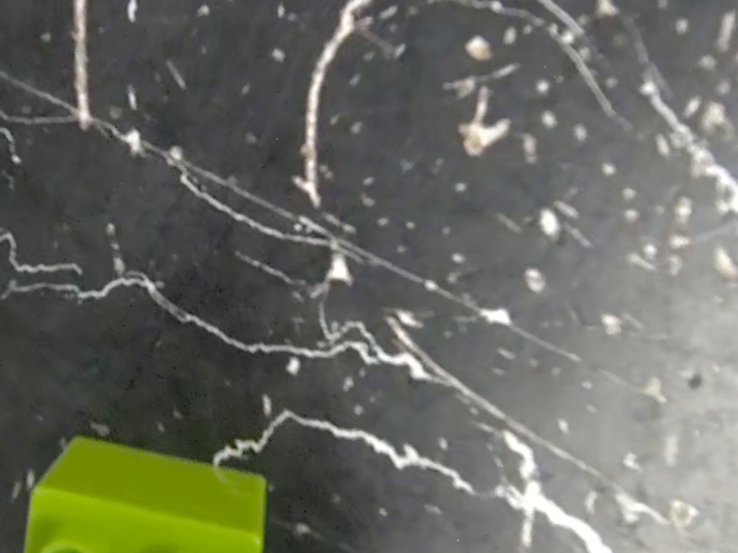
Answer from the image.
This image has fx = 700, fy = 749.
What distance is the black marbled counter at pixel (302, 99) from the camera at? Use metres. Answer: 0.101 m
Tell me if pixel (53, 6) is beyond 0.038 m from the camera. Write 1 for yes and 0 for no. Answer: 1
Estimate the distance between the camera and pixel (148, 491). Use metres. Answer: 0.091 m
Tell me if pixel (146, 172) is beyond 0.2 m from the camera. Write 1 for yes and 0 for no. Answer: 0
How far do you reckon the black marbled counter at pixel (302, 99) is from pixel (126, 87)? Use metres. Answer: 0.026 m
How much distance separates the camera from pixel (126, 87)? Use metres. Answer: 0.098 m
